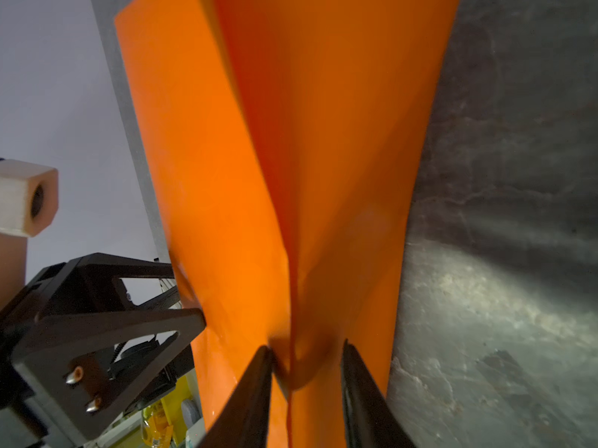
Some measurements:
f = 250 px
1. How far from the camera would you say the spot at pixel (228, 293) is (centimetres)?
Roughly 10.9 cm.
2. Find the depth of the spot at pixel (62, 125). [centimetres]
Roughly 51.9 cm.
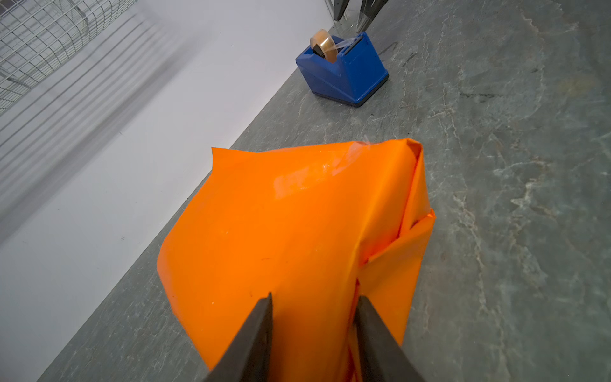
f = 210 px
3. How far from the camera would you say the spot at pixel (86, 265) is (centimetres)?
Roughly 41.2 cm.
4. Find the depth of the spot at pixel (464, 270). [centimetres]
Roughly 13.3 cm.
